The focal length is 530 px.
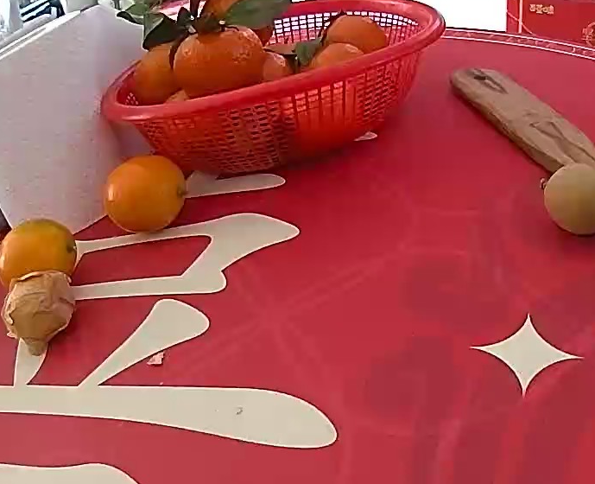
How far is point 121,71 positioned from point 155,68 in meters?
0.03

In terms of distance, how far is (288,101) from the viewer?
20.4 cm

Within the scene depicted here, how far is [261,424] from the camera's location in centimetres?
13.7

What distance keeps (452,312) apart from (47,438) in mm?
137

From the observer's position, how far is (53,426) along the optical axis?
6.23 inches

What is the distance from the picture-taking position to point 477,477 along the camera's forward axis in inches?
4.29

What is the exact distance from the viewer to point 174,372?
161 mm

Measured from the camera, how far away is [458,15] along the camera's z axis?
1.34 m

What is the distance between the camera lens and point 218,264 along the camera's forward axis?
199 mm

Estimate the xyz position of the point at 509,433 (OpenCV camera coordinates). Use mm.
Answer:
(51, 46, 116)

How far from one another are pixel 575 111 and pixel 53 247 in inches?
9.91

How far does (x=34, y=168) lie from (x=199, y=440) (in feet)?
0.54

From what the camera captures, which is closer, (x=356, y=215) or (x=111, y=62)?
(x=356, y=215)

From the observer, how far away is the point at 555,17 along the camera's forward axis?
1077 millimetres

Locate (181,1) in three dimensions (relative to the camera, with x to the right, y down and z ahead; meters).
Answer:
(-0.445, -0.841, 1.703)

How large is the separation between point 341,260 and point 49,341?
4.65 inches

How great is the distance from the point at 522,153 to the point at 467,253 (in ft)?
0.25

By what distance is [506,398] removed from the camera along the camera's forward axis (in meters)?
0.12

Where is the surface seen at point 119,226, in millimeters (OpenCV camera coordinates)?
(-77, -10, 224)

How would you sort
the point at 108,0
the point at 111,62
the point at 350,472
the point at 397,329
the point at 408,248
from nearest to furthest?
the point at 350,472 < the point at 397,329 < the point at 408,248 < the point at 111,62 < the point at 108,0

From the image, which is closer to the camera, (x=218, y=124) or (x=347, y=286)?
(x=347, y=286)

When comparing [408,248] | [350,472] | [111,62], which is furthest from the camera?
[111,62]
